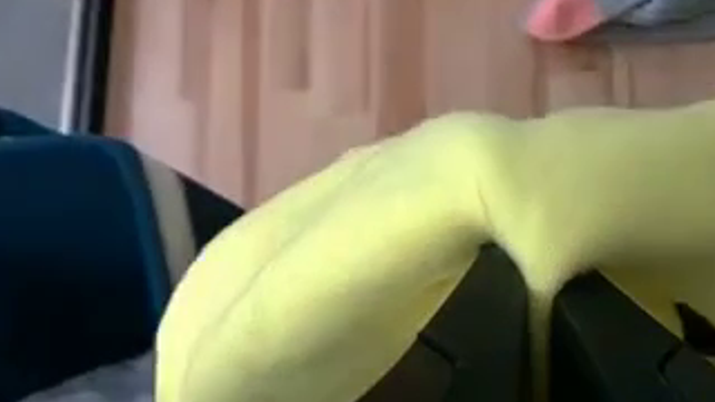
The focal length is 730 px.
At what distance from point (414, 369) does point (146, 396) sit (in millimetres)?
401

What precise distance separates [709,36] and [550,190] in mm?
429

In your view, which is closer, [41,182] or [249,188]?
[41,182]

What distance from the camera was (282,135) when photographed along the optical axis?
56.3 cm

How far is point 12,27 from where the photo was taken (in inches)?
73.67

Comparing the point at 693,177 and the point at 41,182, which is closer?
the point at 693,177

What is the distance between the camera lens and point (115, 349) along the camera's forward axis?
50.2 cm

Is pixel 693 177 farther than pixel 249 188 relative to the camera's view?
No

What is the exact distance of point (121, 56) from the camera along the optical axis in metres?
0.63

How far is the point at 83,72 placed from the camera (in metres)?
0.62

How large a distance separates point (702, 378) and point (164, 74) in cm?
59.4

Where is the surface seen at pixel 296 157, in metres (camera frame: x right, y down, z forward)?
(-0.044, -0.033, 0.554)

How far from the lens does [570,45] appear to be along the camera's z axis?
1.623ft

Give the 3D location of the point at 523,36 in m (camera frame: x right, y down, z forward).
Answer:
(0.121, -0.119, 0.509)

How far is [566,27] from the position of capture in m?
0.48

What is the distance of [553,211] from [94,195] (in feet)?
0.90

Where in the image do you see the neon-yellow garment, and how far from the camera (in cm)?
(512,197), 9.7 cm

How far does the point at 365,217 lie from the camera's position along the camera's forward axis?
108 millimetres
